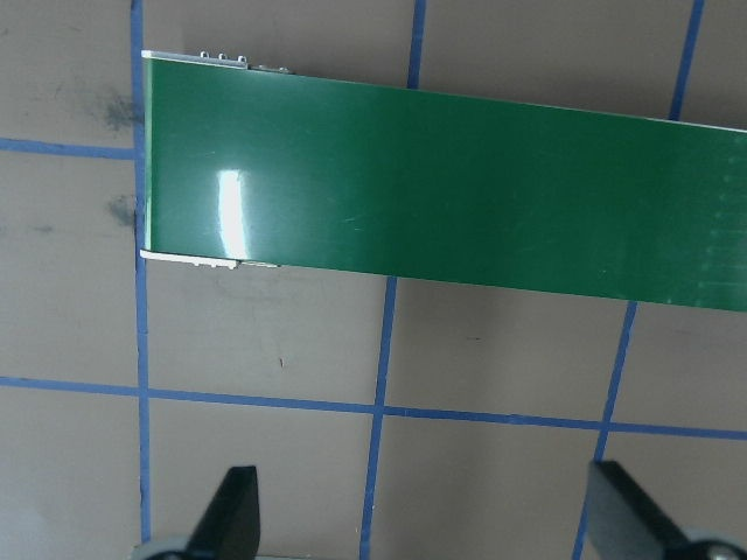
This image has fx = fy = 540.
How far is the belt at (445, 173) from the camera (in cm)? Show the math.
Physical size ≈ 14.6 cm
Endpoints: (435, 279), (454, 96)
Size in pixels = √((454 - 435)² + (279 - 96)²) = 184 px
Depth = focal length · physical size / size in pixels = 540 · 14.6 / 184 = 42.8 cm
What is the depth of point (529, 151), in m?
0.426
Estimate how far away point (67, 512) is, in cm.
58.3
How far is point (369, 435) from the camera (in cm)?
56.7
